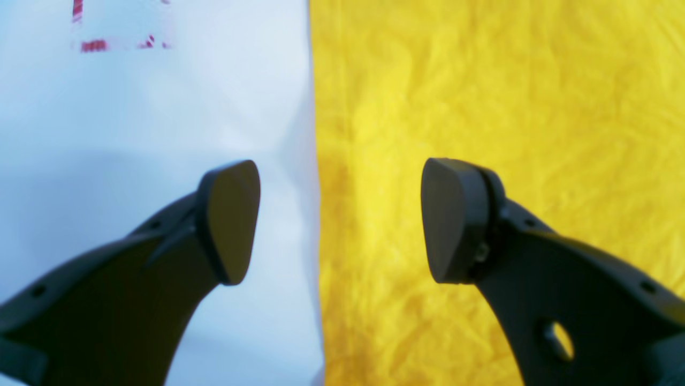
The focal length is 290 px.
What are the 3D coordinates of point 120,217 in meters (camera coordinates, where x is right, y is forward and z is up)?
(-0.180, 0.228, -0.017)

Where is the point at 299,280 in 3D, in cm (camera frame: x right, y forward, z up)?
(-3.5, 21.2, -6.1)

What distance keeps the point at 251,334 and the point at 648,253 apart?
26.9 cm

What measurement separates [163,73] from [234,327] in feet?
0.662

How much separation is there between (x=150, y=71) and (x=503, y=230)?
26.3 cm

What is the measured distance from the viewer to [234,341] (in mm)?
222

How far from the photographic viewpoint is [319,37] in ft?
0.662

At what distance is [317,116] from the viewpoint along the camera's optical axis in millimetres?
204

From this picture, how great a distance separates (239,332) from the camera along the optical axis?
221mm

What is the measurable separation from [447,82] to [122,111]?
0.244 meters

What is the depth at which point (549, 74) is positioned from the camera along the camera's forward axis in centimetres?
18.2

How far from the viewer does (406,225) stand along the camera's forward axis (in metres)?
0.196

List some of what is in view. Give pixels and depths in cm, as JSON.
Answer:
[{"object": "fabric", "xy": [508, 107], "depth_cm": 18.6}]

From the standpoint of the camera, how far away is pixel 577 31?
0.179m

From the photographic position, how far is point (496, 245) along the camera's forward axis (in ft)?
0.252
